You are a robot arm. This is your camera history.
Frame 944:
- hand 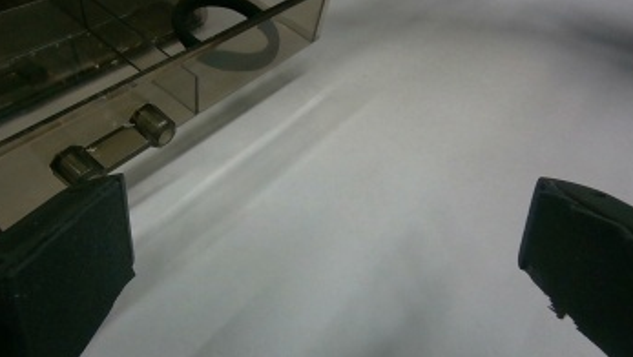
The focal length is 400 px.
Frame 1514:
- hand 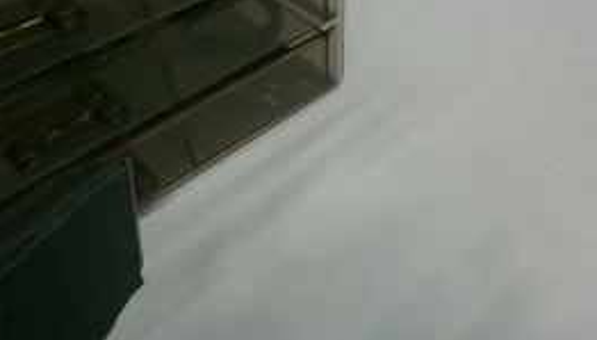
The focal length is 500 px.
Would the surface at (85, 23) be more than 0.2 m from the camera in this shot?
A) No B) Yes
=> A
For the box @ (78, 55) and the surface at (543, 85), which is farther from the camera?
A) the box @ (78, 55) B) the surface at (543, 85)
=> B
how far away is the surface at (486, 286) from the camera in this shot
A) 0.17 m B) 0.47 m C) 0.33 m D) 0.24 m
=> A
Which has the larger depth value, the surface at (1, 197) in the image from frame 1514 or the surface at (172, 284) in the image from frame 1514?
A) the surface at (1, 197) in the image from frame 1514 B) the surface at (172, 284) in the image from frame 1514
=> B
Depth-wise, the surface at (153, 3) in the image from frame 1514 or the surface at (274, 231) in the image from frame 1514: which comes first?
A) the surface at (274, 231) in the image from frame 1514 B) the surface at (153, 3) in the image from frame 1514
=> B
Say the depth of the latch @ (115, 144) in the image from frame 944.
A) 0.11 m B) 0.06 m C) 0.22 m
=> A
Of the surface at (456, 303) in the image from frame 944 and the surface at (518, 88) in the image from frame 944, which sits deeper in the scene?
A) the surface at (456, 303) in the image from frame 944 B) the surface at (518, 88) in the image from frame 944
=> B
